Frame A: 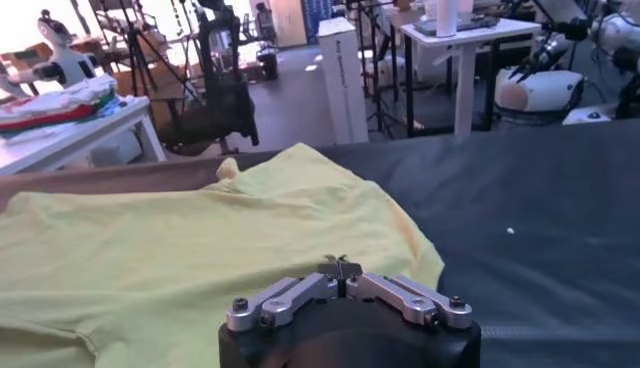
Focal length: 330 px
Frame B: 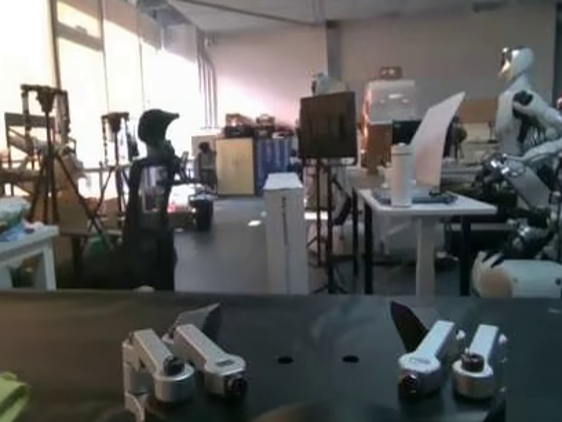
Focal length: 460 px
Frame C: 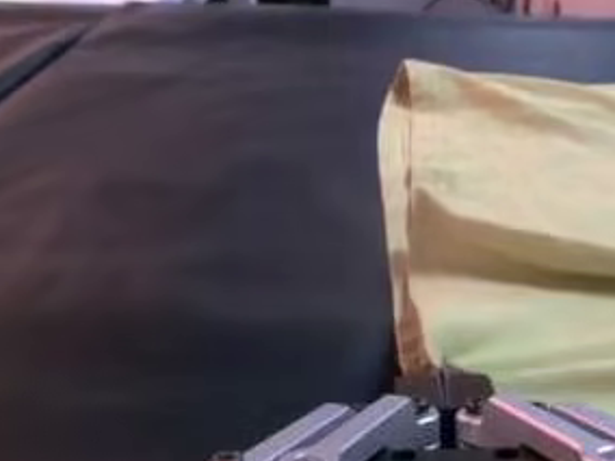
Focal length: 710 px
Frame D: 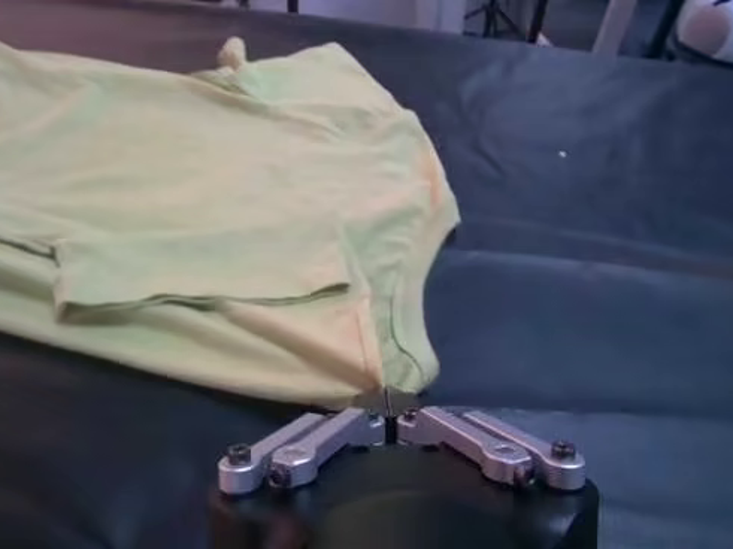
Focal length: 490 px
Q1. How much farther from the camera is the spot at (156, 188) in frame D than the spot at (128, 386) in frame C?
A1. 4.0 in

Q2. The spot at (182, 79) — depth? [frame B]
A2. approximately 324.4 in

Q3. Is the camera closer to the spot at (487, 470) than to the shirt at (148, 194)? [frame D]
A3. yep

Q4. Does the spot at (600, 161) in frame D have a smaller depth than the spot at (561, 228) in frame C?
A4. nope

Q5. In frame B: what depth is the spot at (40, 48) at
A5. approximately 219.5 in

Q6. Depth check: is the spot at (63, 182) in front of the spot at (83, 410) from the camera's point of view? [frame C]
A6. nope

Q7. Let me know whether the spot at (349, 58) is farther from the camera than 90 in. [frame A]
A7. nope

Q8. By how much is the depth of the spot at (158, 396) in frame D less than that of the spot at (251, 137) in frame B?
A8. 322.7 in

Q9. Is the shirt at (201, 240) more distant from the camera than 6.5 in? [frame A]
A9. yep

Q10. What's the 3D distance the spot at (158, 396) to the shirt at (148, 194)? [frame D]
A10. approximately 6.8 in

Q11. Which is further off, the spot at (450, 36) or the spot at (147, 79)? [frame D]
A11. the spot at (450, 36)

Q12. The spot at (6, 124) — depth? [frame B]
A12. approximately 194.0 in

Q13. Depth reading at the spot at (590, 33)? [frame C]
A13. approximately 22.9 in

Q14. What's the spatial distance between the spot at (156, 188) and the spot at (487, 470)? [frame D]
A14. approximately 12.8 in

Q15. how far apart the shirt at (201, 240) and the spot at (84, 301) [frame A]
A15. approximately 4.4 in

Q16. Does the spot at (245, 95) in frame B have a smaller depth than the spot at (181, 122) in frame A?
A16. nope

